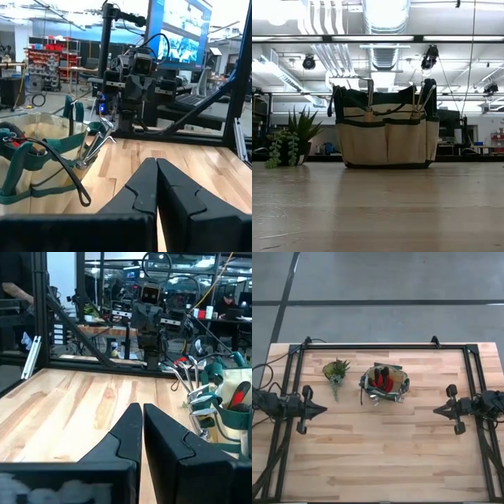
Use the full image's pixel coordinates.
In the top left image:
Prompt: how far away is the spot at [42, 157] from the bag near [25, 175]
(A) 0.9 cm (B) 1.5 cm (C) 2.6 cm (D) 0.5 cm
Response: C

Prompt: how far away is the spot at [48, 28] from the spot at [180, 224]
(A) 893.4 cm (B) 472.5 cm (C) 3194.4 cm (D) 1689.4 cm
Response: B

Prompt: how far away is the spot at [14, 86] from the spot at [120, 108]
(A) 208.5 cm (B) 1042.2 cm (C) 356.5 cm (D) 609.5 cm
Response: C

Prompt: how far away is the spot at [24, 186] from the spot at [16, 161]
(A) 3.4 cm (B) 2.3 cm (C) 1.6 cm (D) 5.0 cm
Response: A

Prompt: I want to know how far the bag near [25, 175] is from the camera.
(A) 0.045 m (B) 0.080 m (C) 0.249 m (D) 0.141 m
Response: C

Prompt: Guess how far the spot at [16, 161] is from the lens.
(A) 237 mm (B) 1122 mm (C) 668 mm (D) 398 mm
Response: A

